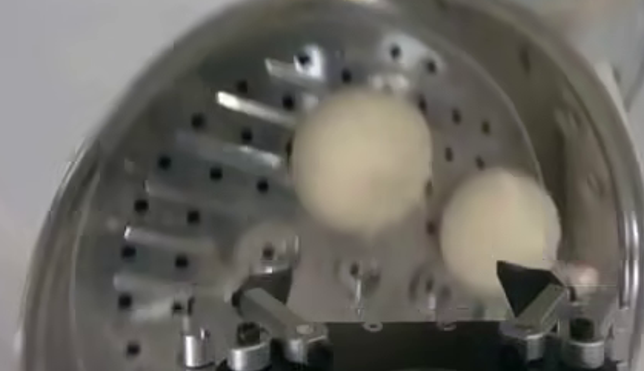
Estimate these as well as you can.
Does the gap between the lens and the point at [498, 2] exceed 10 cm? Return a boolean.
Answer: true
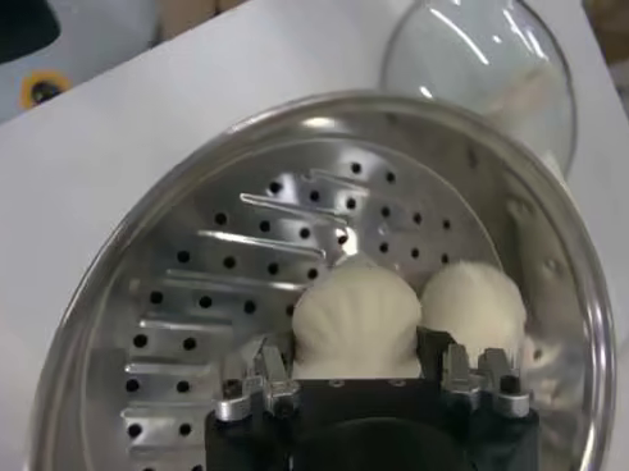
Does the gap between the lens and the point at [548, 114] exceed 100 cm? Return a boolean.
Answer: false
